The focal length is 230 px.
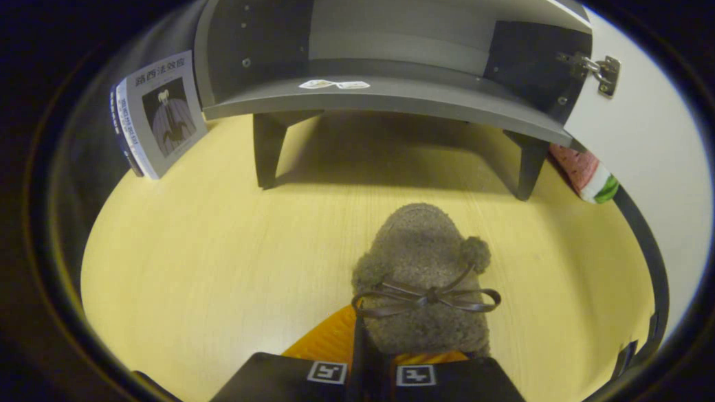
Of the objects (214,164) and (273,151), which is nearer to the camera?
(273,151)

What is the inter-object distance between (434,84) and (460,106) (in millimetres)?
70

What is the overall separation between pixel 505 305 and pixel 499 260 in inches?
2.01

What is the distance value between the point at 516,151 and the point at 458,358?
398mm

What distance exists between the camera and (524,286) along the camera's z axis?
15.2 cm

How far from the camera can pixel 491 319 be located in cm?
13.4

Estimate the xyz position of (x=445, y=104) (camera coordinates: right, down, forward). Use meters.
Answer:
(0.060, -0.082, 0.140)

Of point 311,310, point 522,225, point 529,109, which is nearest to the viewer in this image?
point 311,310

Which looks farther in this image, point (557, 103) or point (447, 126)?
point (447, 126)

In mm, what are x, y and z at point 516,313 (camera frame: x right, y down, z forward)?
(134, 110, 134)

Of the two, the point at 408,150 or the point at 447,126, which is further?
the point at 447,126

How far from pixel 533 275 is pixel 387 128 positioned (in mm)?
316

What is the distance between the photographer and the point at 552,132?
13.6 cm

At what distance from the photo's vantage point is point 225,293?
0.153 meters

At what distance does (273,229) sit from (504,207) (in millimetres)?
253

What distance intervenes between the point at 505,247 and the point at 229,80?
32.3 cm

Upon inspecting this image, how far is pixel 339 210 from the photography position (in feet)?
0.720

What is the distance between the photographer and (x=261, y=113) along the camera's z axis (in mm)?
180

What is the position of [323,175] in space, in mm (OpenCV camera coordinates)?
(-40, -34, 258)

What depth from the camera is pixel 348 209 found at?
0.221 metres

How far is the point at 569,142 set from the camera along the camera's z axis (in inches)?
5.33

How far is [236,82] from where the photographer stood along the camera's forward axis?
6.31 inches

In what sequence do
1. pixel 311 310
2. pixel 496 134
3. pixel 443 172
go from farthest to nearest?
pixel 496 134, pixel 443 172, pixel 311 310
